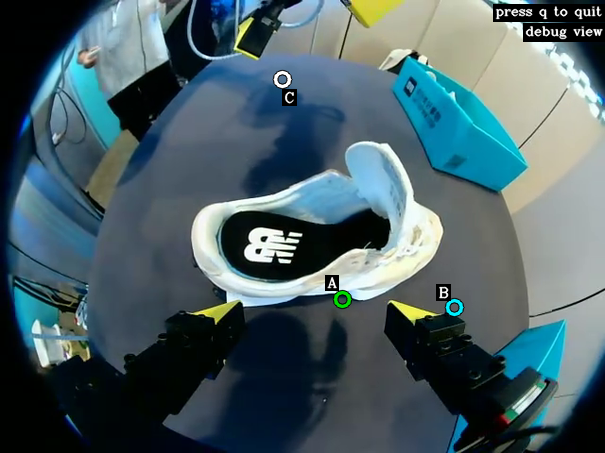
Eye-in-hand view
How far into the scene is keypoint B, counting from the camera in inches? About 9.6 inches
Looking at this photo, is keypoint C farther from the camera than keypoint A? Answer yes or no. Yes
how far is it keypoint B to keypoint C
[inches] About 25.1 inches
